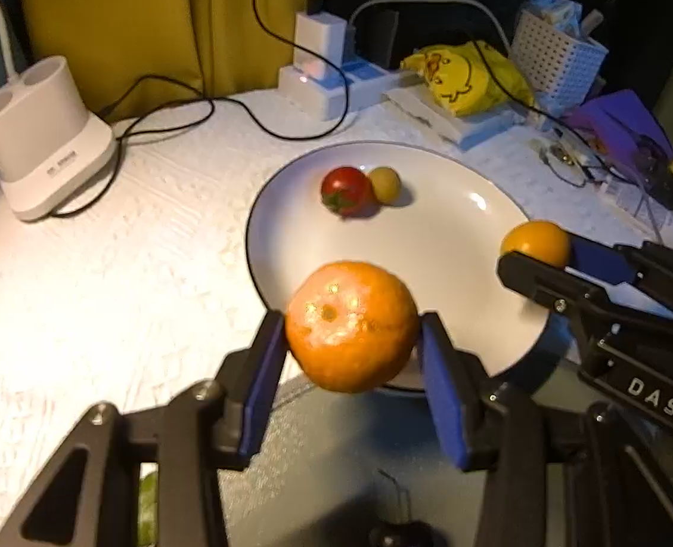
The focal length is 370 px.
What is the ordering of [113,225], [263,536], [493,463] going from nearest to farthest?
1. [493,463]
2. [263,536]
3. [113,225]

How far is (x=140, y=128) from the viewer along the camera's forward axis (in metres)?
0.27

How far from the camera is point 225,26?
25.0cm

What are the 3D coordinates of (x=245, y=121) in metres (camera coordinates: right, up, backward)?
(-0.080, 0.130, -0.291)

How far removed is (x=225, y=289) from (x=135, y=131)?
0.19 meters

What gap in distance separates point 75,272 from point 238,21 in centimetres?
24.0

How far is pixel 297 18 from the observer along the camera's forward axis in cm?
26.7

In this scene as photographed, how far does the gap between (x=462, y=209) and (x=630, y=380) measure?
0.18 metres

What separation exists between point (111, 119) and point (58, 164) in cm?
8.4

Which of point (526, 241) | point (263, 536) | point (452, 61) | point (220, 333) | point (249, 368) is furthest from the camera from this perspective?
point (452, 61)

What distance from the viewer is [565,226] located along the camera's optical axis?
266 millimetres

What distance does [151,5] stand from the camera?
19.9 centimetres

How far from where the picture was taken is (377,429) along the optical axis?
16.1cm

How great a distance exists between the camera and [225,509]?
0.13m

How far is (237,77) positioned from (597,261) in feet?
1.09

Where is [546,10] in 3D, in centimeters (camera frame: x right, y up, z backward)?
(24.8, 30.0, -29.1)

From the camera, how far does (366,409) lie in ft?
0.55

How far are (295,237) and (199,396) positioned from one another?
5.62 inches

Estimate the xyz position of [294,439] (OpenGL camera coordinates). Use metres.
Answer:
(-0.019, -0.076, -0.154)

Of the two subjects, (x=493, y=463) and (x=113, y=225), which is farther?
(x=113, y=225)

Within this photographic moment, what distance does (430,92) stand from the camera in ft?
1.06

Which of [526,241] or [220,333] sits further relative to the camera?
[220,333]

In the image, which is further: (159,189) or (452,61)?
(452,61)
